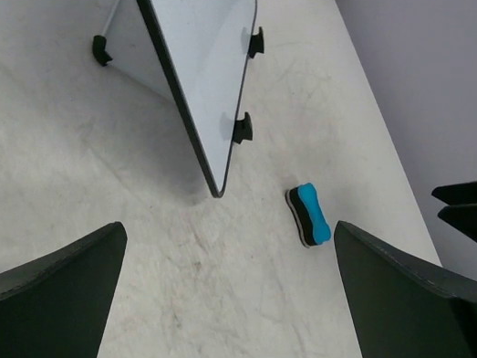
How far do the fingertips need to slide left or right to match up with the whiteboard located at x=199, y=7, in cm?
2.2 cm left
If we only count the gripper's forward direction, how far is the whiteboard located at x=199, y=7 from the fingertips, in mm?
170 mm
